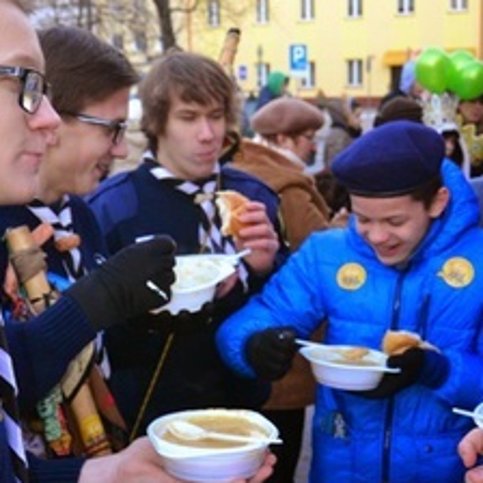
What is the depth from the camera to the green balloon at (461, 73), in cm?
687.7
